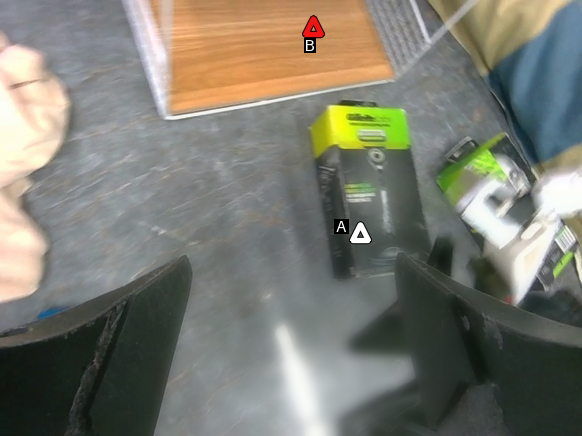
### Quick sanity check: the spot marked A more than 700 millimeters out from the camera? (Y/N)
N

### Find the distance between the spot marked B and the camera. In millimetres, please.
Approximately 437 millimeters

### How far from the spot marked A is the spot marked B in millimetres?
Approximately 268 millimeters

